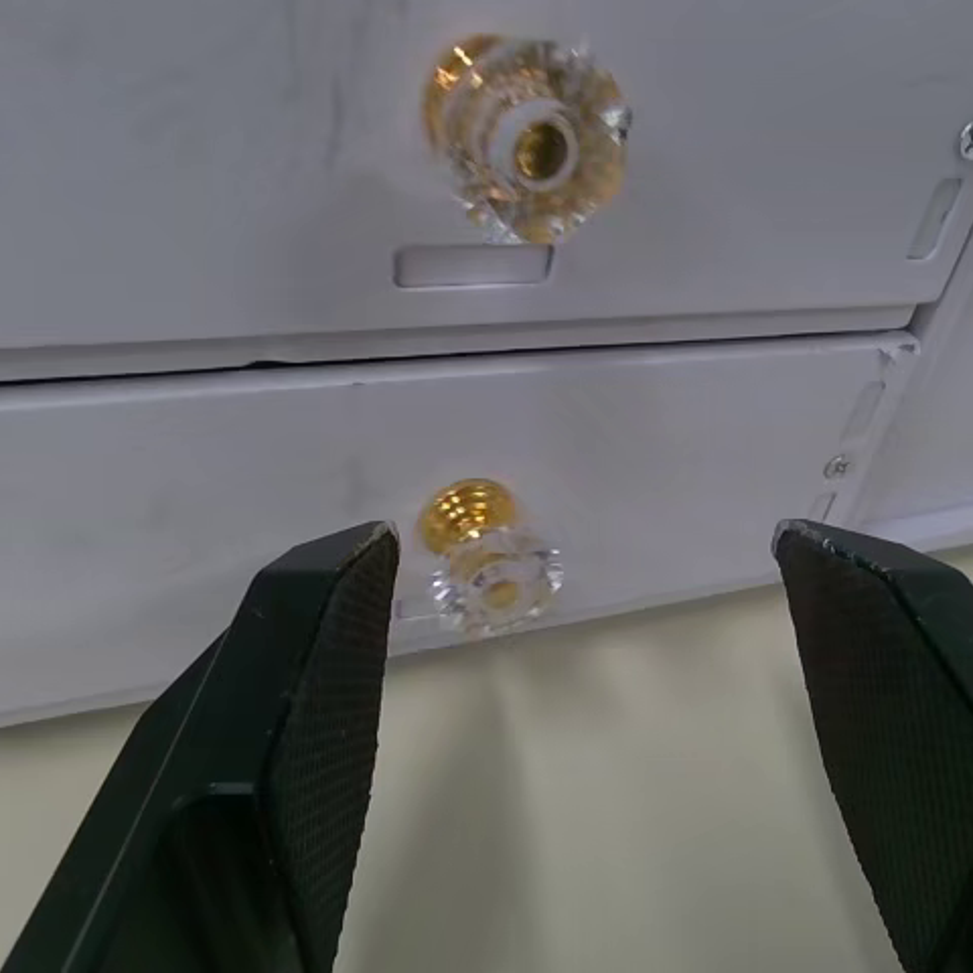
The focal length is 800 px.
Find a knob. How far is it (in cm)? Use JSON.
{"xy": [526, 122], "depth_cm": 8.5}
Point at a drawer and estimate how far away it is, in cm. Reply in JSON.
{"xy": [98, 521], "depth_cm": 10.0}
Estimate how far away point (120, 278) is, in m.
0.083
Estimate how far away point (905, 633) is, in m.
0.069
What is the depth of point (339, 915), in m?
0.070
